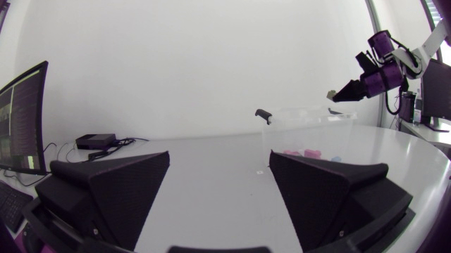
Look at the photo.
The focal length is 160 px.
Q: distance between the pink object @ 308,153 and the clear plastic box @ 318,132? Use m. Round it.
0.06 meters
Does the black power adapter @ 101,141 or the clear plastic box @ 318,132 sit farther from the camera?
the black power adapter
